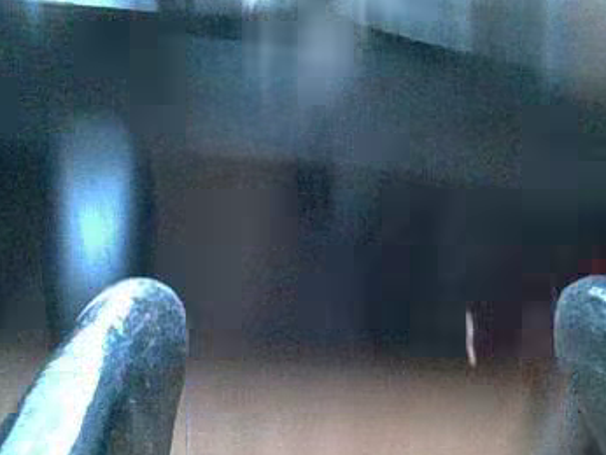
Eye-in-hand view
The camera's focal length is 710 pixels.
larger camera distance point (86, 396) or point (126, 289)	Point (126, 289).
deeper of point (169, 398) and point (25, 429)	Point (169, 398).
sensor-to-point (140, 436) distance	75 mm.
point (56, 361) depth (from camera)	75 mm.
